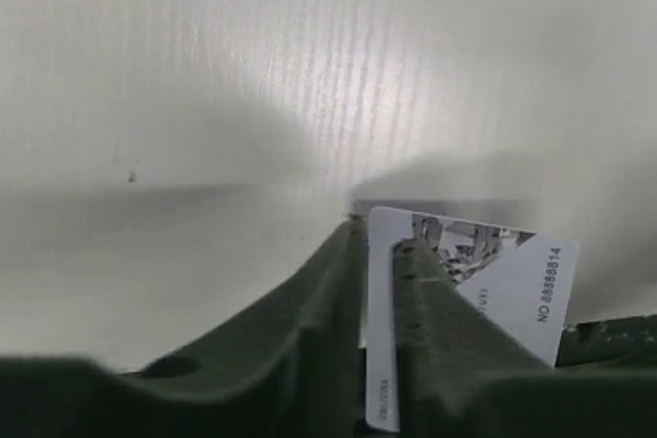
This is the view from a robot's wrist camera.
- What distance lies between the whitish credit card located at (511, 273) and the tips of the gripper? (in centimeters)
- 6.7 cm.
